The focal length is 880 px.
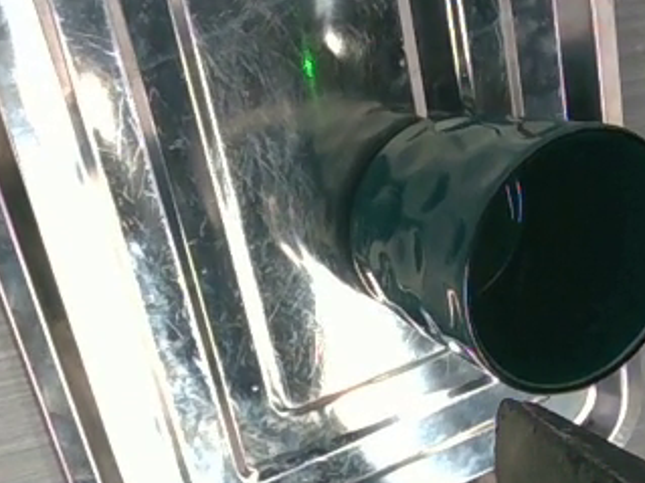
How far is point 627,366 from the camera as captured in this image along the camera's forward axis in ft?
1.382

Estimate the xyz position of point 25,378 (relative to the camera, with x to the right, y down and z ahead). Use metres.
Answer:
(-0.107, 0.049, 0.304)

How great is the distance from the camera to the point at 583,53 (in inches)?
14.63

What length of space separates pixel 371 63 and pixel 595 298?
0.390 ft

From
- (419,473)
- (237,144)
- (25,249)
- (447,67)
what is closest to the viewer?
(25,249)

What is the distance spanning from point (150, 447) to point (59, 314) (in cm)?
6.6

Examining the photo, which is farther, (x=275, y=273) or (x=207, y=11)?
(x=275, y=273)

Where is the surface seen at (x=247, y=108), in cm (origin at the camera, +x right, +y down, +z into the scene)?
(-2.8, -4.8, 31.9)

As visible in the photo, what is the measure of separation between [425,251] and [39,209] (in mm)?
131

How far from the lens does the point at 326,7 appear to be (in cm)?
32.4

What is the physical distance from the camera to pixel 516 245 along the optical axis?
36.3 cm

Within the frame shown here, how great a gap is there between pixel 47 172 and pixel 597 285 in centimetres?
19.8

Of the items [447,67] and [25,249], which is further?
[447,67]

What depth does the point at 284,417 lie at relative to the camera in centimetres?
35.2

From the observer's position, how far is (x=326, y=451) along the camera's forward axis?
365 millimetres

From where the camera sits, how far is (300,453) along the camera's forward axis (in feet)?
1.180

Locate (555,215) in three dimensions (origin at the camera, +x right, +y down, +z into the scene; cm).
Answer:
(8.8, -0.9, 34.2)

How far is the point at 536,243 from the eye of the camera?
0.354m

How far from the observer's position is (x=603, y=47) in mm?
372

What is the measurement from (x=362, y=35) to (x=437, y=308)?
0.109m

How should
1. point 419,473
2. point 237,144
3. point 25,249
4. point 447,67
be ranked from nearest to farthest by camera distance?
point 25,249 → point 237,144 → point 447,67 → point 419,473

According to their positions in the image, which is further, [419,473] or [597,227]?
[419,473]

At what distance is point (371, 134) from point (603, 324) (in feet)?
0.361
